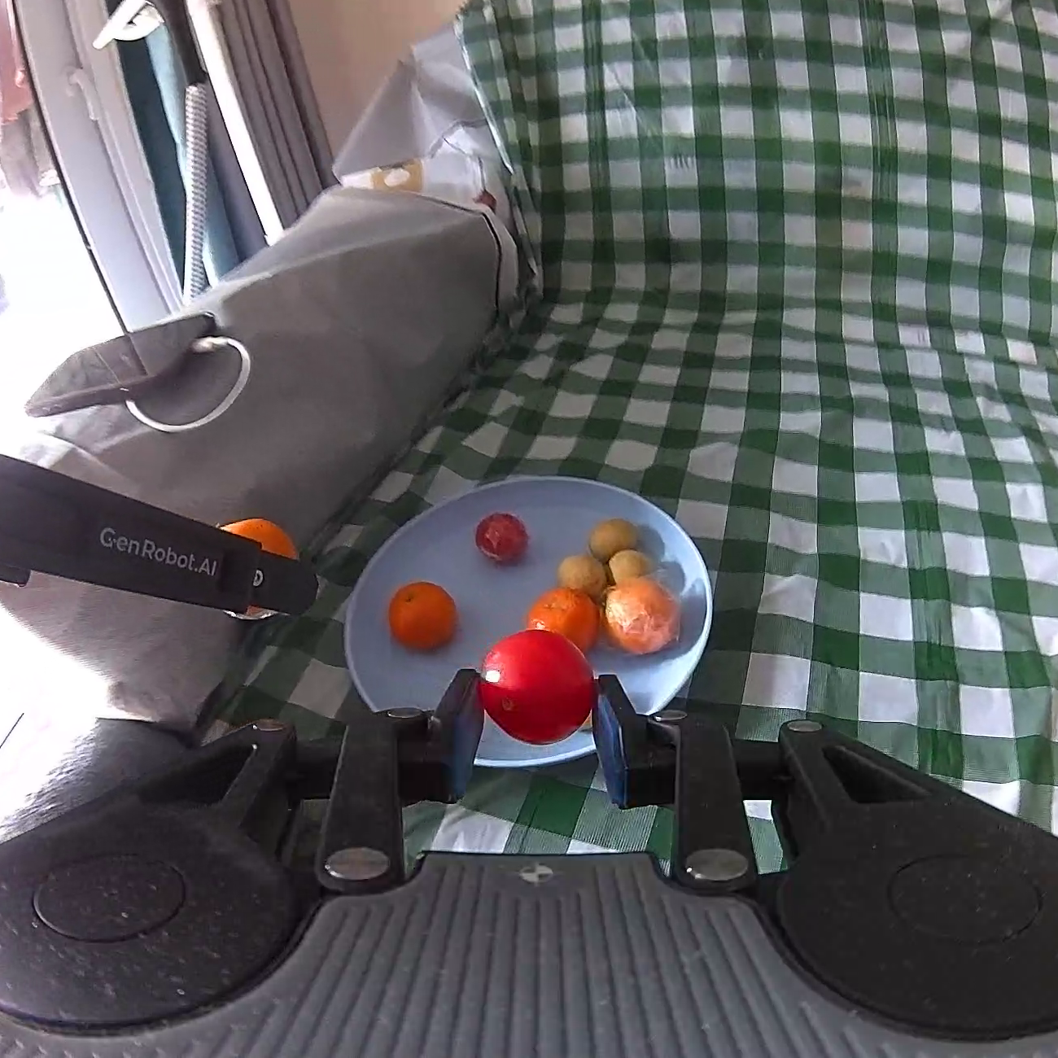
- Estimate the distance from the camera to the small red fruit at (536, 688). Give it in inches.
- 5.0 inches
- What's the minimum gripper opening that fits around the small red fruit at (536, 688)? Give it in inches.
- 1.0 inches
